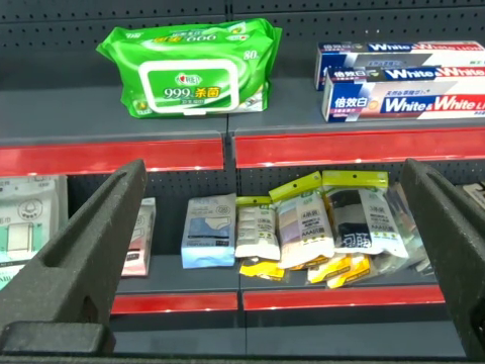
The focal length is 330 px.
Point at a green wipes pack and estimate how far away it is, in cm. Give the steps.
Pixel: (189, 71)
Edge pixels: (120, 73), (272, 64)
Apparent span = sqrt((272 - 120)^2 + (73 - 64)^2) = 152 px
True span: about 18.4 cm
Distance from the camera = focal length * true span / apparent span = 330 * 18.4 / 152 = 39.9 cm
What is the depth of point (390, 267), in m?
0.69
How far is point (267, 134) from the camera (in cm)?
41.9
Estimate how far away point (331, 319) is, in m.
1.00
